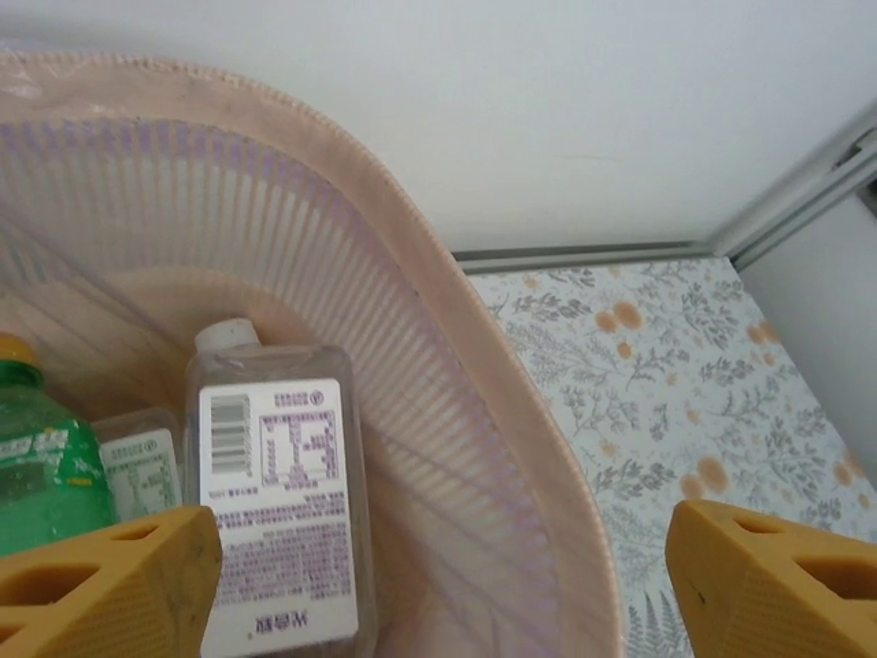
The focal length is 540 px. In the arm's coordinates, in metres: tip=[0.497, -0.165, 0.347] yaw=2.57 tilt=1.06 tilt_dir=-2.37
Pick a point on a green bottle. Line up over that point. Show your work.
Green bottle: at (41, 473)
Where the gripper would land: (317, 602)
Gap right in the picture: about -0.100 m
Gap up in the picture: about 0.038 m
Picture right, in the arm's axes = (cos(yaw), sin(yaw)) = (cos(2.57), sin(2.57)) = (-0.841, 0.541)
Picture up, in the arm's axes = (-sin(yaw), cos(yaw)) = (-0.541, -0.841)
Move = gap right * picture right + gap up * picture up = -0.100 * (-0.841, 0.541) + 0.038 * (-0.541, -0.841) = (0.064, -0.086) m
Target = tip + move = (0.497, -0.165) + (0.064, -0.086) = (0.561, -0.251) m
Length of the move = sqrt(0.064^2 + (-0.086)^2) = 0.107 m
Lined up already (within 0.02 m)? 0.107 >= 0.02, so no
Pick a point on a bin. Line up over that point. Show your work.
Bin: at (472, 344)
Where the gripper would land: (317, 602)
Gap right in the picture: about 0.035 m
Gap up in the picture: about 0.077 m
Picture right, in the arm's axes = (cos(yaw), sin(yaw)) = (cos(2.57), sin(2.57)) = (-0.841, 0.541)
Picture up, in the arm's axes = (-sin(yaw), cos(yaw)) = (-0.541, -0.841)
Move = gap right * picture right + gap up * picture up = 0.035 * (-0.841, 0.541) + 0.077 * (-0.541, -0.841) = (-0.071, -0.046) m
Target = tip + move = (0.497, -0.165) + (-0.071, -0.046) = (0.426, -0.211) m
Length of the move = sqrt((-0.071)^2 + (-0.046)^2) = 0.085 m
Lined up already (within 0.02 m)? 0.085 >= 0.02, so no
